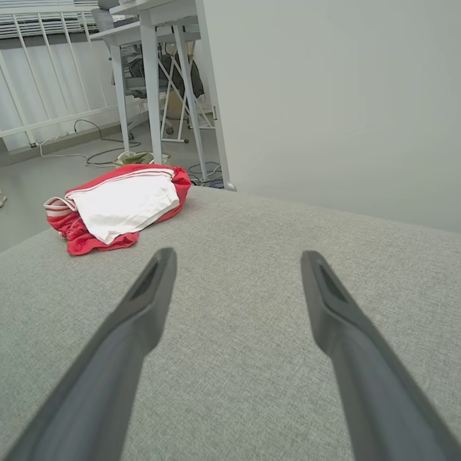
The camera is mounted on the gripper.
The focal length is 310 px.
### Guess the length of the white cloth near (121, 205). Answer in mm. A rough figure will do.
132 mm

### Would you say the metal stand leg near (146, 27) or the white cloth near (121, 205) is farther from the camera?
the metal stand leg

